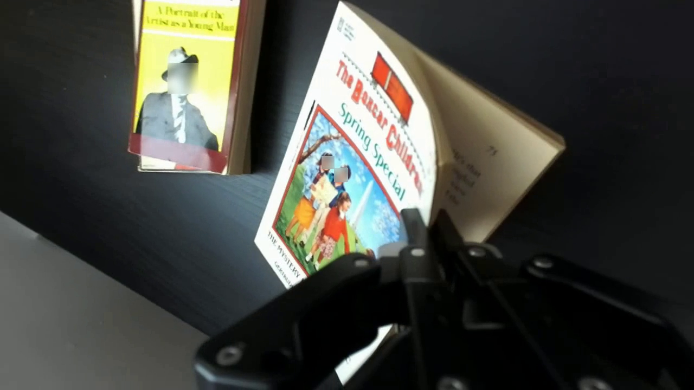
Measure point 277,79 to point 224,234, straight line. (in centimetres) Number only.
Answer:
13.7
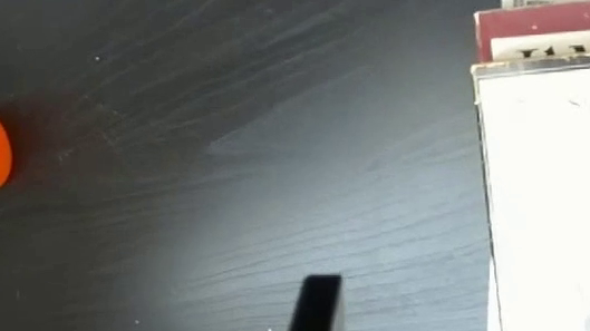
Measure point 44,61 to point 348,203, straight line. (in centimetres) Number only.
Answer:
23.2
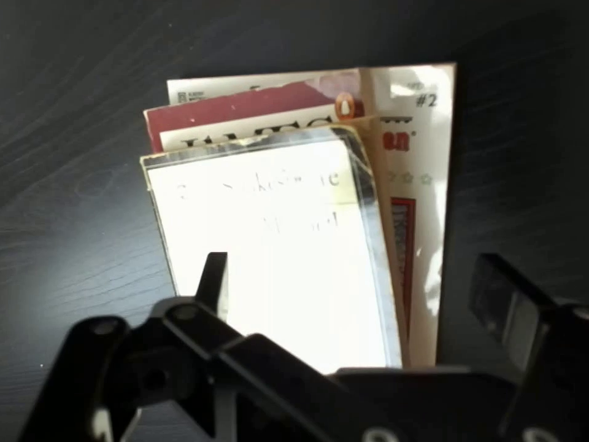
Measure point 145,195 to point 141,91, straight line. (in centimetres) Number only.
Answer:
5.8
